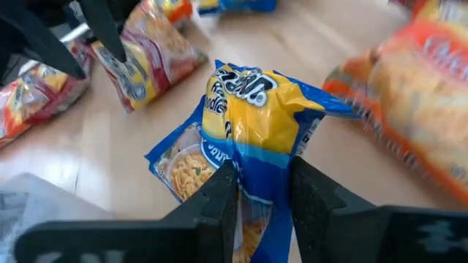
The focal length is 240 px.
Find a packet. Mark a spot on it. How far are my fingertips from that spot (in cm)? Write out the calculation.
Where the fingertips would meet: pixel (257, 173), depth ≈ 10.9 cm
Packet: pixel (163, 58), depth ≈ 27.9 cm
Ahead = object depth - fingertip depth = 27.9 - 10.9 = 17.0 cm
Right of the fingertips ≈ -9.3 cm
Down from the fingertips ≈ -10.6 cm
Straight-line distance = √(ahead² + right² + down²) = √(17.0² + (-9.3)² + (-10.6)²) = 22.1 cm
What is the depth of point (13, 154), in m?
0.373
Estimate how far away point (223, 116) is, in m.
0.113
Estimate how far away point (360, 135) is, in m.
0.172
